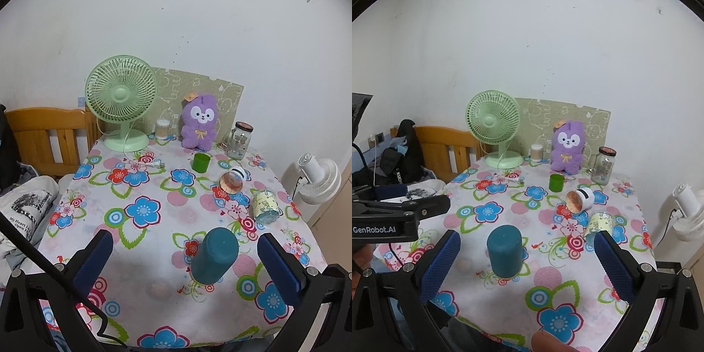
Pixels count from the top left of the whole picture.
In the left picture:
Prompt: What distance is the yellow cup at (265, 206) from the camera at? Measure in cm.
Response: 39.6 centimetres

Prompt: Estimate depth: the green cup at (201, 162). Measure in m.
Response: 0.535 metres

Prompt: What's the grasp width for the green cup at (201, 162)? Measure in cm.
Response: 5.5 centimetres

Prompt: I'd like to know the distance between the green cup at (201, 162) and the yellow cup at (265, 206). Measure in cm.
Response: 23.8 centimetres

